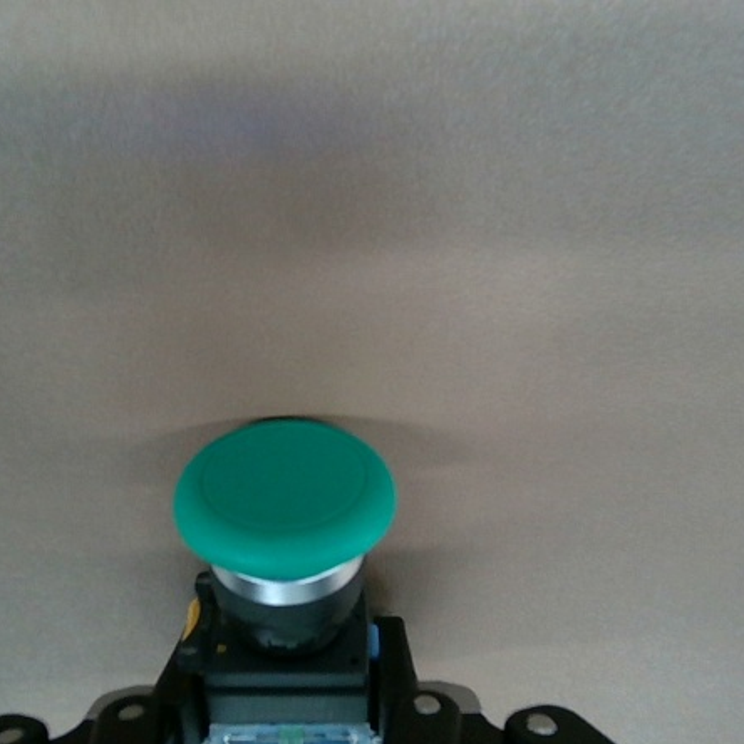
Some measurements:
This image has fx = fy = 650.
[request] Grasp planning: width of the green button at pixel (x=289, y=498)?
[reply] 0.038 meters
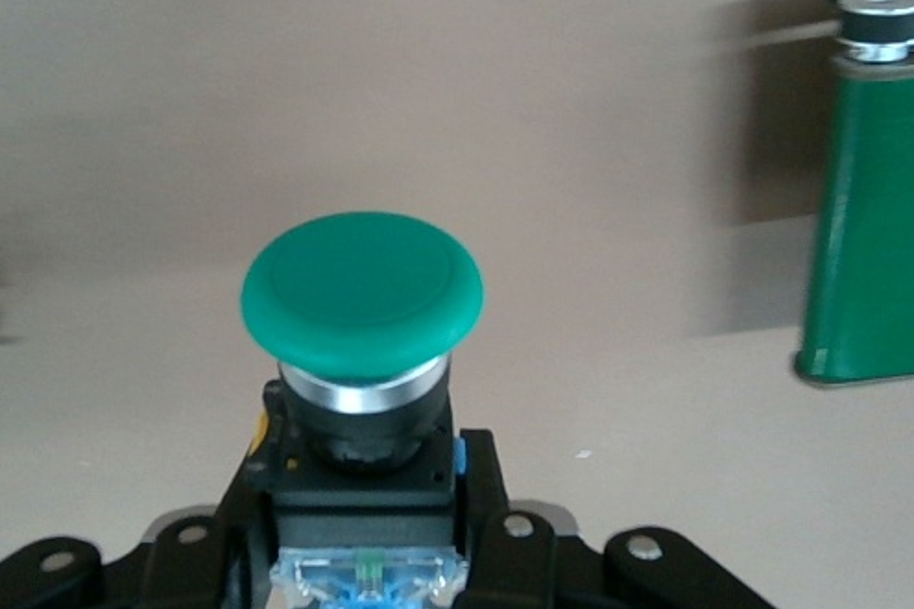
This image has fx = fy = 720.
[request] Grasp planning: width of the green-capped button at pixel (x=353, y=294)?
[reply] 0.036 meters
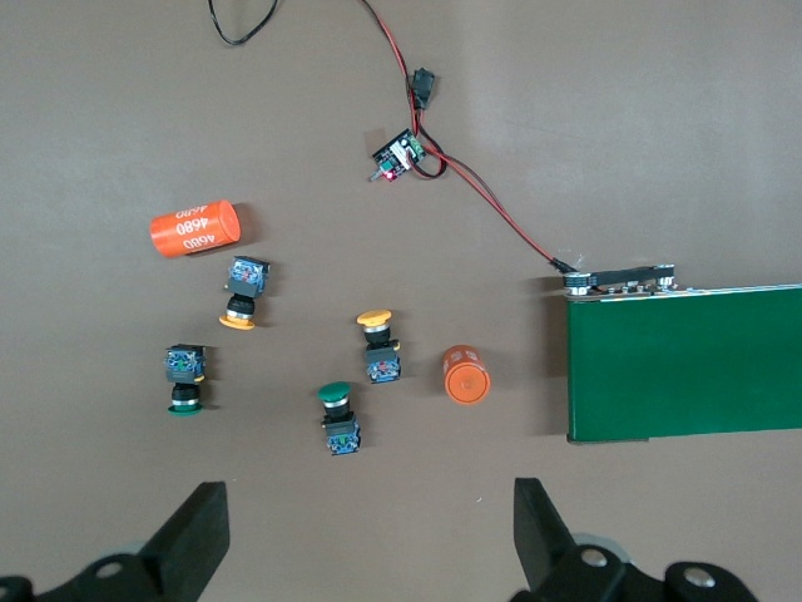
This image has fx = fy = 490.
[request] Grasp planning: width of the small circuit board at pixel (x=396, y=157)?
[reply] 0.033 meters
